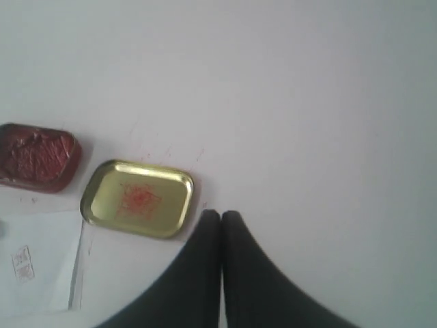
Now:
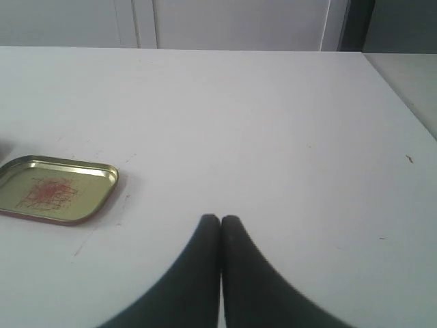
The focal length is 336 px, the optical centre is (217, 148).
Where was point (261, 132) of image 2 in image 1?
[327, 115]
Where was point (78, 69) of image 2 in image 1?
[128, 25]
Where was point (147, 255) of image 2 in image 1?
hidden
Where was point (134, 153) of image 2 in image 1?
[202, 149]
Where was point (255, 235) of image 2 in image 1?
[324, 250]
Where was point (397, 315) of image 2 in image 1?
out of view
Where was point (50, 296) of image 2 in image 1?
hidden
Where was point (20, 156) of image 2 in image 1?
[102, 155]
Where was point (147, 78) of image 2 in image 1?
[201, 35]
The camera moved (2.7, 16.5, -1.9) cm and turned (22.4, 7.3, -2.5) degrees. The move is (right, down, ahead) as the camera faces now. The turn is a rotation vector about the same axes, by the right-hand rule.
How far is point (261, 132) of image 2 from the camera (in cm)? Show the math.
Match in image 1: (327, 115)
Lens distortion: small
Without the rotation = (327, 115) rotated by (-22.4, -7.3, 2.5) degrees = (283, 252)
Shift in y = 252 - 132 = 120 px
Pixels from centre = 252 - 148 = 104 px
Depth = (focal length · move down - pixels from centre · move ahead) / shift = (336 · 16.5 - 104 · (-1.9)) / 120 = (5544 - (-197.6)) / 120 = 5741.6 / 120 = 47.8 cm
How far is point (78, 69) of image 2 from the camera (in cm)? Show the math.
Match in image 1: (128, 25)
Lens distortion: small
Without the rotation = (128, 25) rotated by (-22.4, -7.3, 2.5) degrees = (90, 155)
Shift in y = 155 - 69 = 86 px
Pixels from centre = 155 - 148 = 7 px
Depth = (focal length · move down - pixels from centre · move ahead) / shift = (336 · 16.5 - 7 · (-1.9)) / 86 = (5544 - (-13.3)) / 86 = 5557.3 / 86 = 64.6 cm
